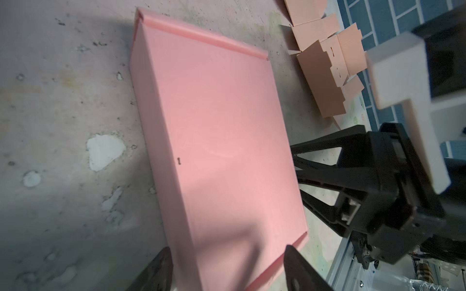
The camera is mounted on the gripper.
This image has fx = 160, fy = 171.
> Alignment to the pink paper box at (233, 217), two components please: lateral and vertical.
0.5 cm to the right, then 1.5 cm up
> How far forward along the gripper's pointing direction does the pink paper box sit relative to the gripper's fingertips?
Approx. 1.0 cm
